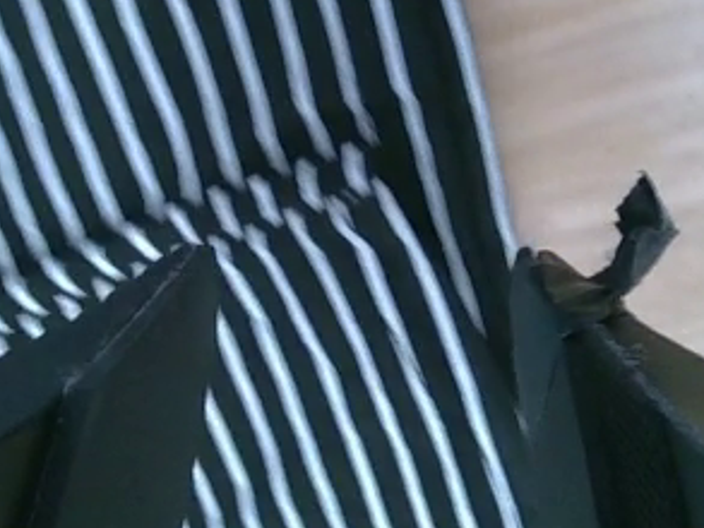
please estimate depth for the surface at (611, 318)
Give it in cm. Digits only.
11.2
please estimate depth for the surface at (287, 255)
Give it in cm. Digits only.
19.1
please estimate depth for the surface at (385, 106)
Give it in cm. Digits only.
17.9
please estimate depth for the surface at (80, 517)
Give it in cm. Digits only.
7.9
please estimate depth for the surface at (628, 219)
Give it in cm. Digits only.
18.0
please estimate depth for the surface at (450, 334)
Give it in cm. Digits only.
19.0
